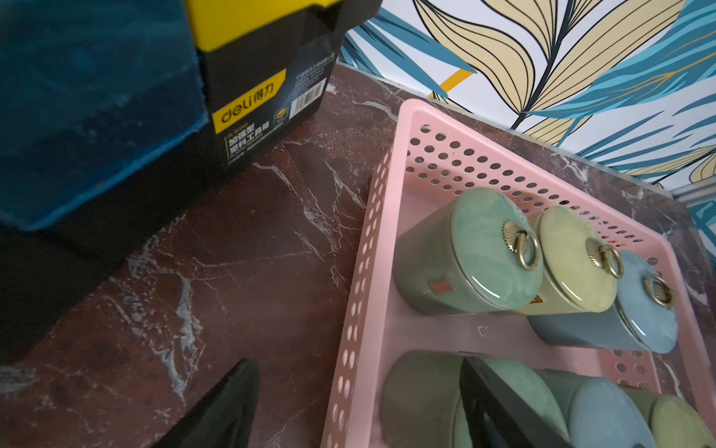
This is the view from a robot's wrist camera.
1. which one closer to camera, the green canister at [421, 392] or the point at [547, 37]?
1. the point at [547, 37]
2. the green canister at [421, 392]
2
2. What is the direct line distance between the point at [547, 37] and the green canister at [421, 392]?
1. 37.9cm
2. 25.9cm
1
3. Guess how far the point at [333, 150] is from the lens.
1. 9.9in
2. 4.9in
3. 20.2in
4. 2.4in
1
